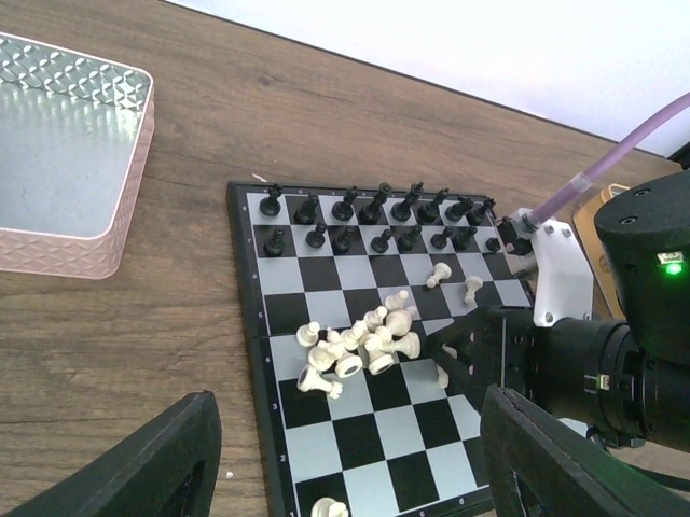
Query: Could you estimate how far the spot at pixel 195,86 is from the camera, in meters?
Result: 0.426 m.
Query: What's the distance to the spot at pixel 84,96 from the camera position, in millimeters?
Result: 357 mm.
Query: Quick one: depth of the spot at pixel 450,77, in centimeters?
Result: 61.9 cm.
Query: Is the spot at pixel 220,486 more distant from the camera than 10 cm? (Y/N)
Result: Y.
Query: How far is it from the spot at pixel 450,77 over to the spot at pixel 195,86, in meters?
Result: 0.373 m.
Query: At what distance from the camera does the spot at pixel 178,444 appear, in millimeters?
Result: 75 mm.
